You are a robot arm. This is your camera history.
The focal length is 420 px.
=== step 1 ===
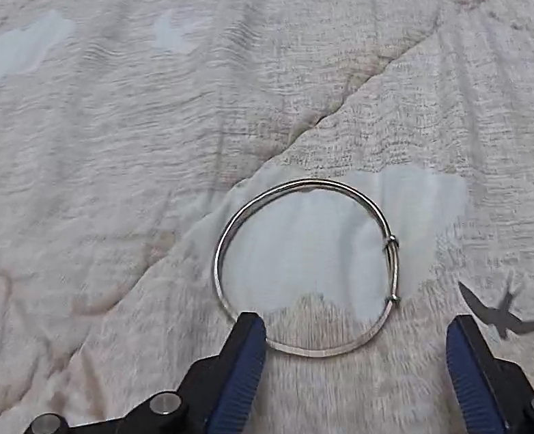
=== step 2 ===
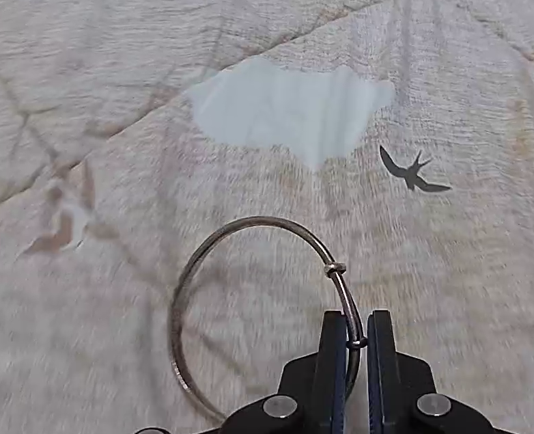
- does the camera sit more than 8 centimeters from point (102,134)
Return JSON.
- {"result": true}
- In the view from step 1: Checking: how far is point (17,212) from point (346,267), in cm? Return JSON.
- {"result_cm": 15}
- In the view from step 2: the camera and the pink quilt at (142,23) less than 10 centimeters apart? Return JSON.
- {"result": false}
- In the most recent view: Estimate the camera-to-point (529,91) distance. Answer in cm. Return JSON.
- {"result_cm": 23}
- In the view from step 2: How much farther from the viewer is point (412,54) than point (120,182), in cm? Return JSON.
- {"result_cm": 6}
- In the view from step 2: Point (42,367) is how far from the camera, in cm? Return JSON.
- {"result_cm": 13}
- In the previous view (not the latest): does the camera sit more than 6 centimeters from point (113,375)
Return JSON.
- {"result": true}
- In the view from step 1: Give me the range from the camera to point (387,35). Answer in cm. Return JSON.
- {"result_cm": 20}
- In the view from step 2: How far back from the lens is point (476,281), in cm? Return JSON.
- {"result_cm": 16}
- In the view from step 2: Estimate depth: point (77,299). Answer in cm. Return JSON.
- {"result_cm": 14}
